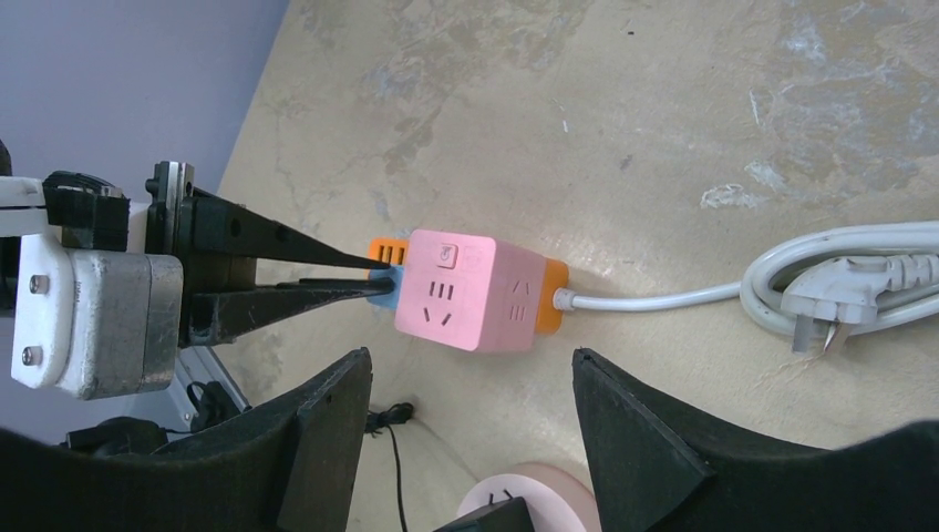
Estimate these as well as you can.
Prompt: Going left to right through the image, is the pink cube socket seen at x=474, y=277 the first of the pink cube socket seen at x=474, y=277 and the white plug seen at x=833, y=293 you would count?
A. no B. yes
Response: B

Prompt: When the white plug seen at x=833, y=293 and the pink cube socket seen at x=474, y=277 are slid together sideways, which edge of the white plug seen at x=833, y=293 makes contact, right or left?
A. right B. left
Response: B

